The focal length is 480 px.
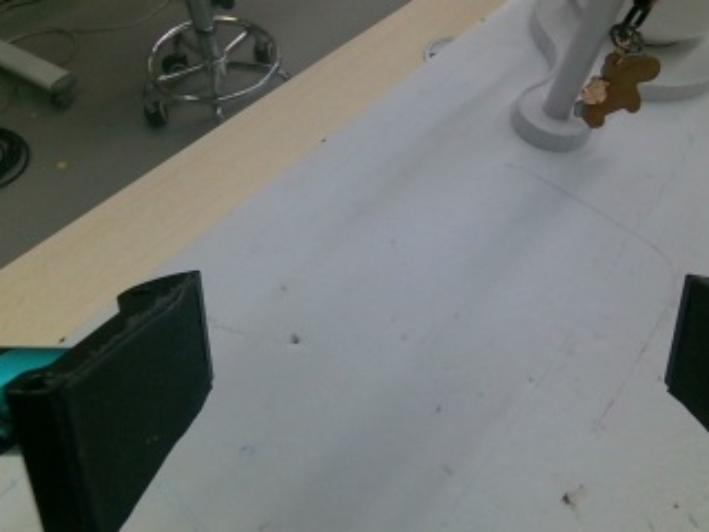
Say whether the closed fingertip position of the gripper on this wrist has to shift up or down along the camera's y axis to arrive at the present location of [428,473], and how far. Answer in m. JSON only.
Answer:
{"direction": "down", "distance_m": 0.091}

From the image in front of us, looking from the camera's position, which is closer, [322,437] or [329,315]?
[322,437]

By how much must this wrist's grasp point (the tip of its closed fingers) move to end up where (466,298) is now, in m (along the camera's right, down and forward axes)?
(0.047, 0.011, 0.161)

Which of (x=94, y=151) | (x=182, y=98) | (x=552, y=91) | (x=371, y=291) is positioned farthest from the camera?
(x=94, y=151)

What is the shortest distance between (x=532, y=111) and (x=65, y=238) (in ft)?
1.072

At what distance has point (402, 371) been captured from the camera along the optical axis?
0.251 m

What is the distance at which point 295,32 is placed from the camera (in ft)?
4.814

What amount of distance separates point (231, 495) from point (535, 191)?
25.2 centimetres

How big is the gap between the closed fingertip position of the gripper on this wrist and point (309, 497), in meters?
0.152

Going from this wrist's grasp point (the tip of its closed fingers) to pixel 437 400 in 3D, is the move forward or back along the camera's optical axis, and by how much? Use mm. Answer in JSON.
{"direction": "forward", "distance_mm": 131}

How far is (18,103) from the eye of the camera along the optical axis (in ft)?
4.256

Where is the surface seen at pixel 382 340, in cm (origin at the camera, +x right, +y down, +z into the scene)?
(1.5, 4.0, 26.1)

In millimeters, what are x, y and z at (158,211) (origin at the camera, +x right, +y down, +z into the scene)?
(-131, -37, 333)

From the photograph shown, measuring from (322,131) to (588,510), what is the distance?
299 millimetres

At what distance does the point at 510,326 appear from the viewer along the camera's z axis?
0.263 m

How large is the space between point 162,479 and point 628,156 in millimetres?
350

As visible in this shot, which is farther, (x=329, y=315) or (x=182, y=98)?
(x=182, y=98)

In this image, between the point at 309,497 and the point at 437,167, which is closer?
the point at 309,497

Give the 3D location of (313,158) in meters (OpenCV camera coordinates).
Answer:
(-0.027, -0.073, 0.331)

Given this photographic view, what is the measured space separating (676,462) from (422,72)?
12.30 inches

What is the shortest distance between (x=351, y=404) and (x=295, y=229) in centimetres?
11.4

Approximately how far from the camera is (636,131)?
1.127ft

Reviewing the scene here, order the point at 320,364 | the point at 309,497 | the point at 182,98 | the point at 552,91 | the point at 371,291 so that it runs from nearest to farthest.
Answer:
the point at 309,497
the point at 320,364
the point at 371,291
the point at 552,91
the point at 182,98

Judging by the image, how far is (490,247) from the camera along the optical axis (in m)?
0.291

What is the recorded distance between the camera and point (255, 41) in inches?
52.17

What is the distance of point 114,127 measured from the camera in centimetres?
124.7

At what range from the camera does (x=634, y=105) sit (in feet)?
0.994
